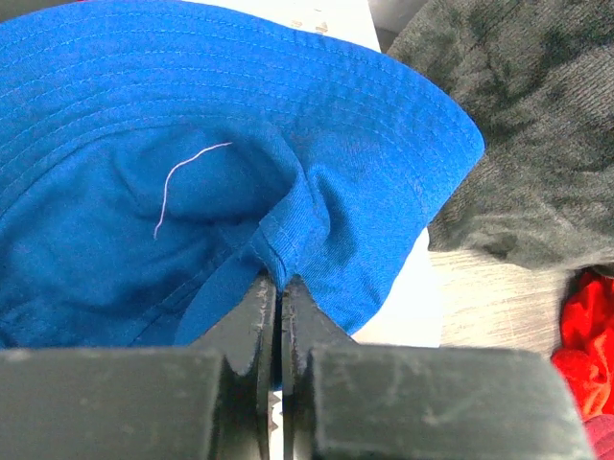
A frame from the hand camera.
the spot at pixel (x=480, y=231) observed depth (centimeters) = 32
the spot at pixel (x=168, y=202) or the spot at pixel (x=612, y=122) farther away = spot at pixel (x=612, y=122)
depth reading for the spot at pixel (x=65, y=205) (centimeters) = 16
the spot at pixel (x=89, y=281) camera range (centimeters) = 17
